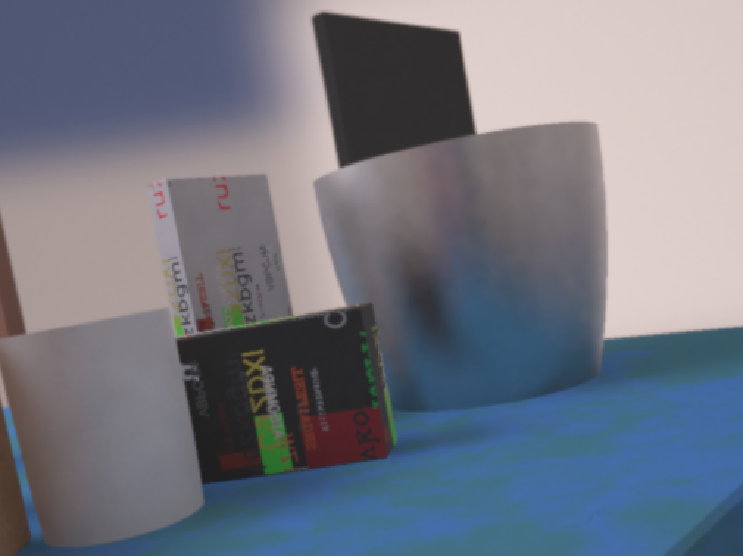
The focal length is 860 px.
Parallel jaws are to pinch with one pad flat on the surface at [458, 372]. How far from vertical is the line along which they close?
About 77°.

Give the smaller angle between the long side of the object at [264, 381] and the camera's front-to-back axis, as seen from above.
About 81°.

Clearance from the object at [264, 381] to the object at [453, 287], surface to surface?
About 49 mm.

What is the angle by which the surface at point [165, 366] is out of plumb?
About 0°.

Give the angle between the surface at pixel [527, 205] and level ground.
About 86°.

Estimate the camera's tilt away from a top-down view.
About 90°.

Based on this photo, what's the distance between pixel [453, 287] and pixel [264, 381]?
About 114 mm.

